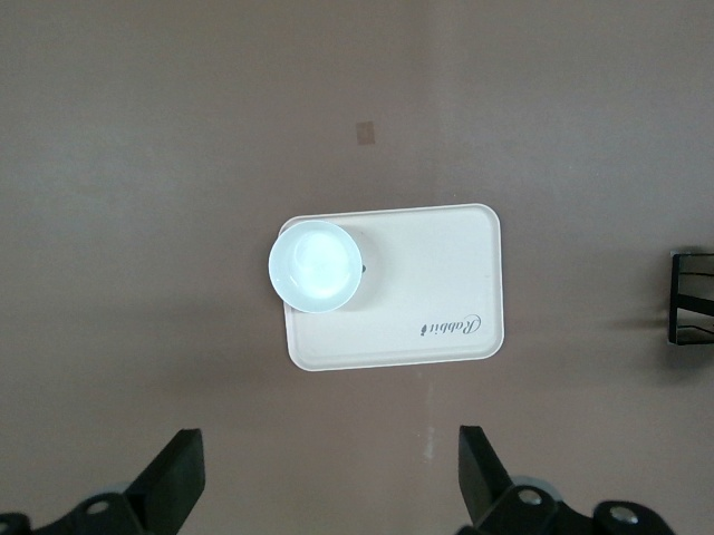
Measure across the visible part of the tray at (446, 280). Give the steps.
Physical size ≈ 21.9 cm
Edges: (388, 211), (398, 364)
Size in the image = sqrt((398 - 388)^2 + (364 - 211)^2) = 153 px
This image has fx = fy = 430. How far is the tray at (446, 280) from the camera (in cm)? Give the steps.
Depth = focal length * physical size / size in the image = 430 * 21.9 / 153 = 61.5 cm
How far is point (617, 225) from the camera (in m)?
0.604
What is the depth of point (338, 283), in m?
0.590
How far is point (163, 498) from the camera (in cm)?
12.0
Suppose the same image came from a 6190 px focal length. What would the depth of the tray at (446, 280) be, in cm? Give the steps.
Depth = focal length * physical size / size in the image = 6190 * 21.9 / 153 = 886.0 cm
